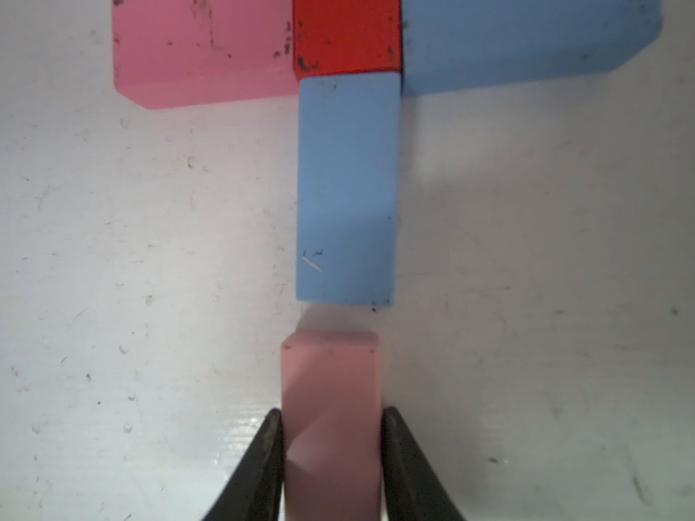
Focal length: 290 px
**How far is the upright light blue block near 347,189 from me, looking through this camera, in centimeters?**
8.3 cm

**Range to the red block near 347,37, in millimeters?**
81 mm

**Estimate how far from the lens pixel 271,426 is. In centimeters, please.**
8.4 cm

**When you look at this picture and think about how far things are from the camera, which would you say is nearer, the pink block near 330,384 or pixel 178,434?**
The pink block near 330,384

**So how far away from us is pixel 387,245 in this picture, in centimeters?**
8.2 cm

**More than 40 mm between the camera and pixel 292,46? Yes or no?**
Yes

